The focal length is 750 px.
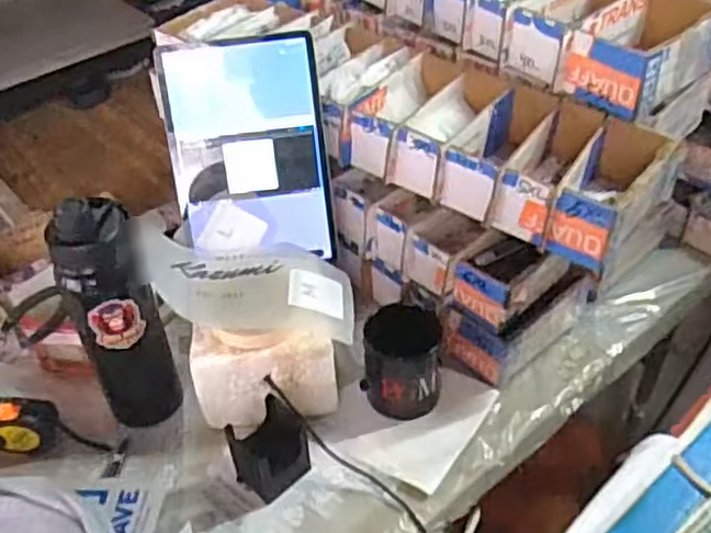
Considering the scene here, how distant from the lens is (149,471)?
0.763 metres

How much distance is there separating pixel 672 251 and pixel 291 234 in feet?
1.603

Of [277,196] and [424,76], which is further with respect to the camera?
[424,76]

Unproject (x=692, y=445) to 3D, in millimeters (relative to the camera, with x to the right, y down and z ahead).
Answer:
(248, 132, 551)

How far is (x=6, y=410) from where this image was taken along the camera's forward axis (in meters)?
0.736

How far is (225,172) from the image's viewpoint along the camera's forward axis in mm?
803

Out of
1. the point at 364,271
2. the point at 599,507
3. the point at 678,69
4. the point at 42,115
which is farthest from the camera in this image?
the point at 42,115

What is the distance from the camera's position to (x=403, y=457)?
0.758 metres

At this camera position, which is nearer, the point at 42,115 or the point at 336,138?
the point at 336,138

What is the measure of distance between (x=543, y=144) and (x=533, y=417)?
300 millimetres

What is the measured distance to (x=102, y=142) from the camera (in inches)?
51.00

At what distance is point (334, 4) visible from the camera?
104.0 centimetres

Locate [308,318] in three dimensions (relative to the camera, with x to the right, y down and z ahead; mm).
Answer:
(-45, 51, 730)

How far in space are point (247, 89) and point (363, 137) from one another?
134 millimetres

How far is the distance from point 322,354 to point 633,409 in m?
0.873

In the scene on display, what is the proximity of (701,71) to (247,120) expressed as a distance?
49.2 cm

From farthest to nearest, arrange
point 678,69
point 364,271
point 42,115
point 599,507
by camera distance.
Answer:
point 42,115 > point 364,271 > point 678,69 > point 599,507

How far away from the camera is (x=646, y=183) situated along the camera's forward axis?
70.3 cm

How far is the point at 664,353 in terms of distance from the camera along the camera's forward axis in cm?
130.7

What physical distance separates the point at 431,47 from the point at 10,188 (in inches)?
27.48

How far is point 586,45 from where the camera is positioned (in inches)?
30.26

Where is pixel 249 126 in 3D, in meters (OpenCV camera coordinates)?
(-0.112, -0.148, 0.796)

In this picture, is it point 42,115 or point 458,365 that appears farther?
point 42,115
